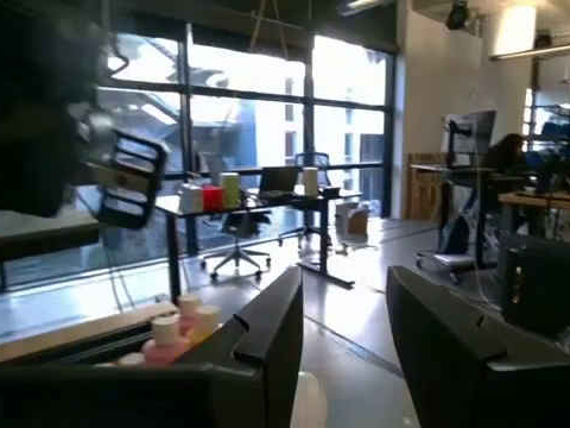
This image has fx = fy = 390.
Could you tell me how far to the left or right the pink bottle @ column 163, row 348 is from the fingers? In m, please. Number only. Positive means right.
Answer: -0.174
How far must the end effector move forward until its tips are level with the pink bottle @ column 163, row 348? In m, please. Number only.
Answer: 0.239
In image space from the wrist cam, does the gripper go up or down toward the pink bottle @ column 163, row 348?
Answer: down
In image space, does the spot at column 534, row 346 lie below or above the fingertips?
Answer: below
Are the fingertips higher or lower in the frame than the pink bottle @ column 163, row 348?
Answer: higher
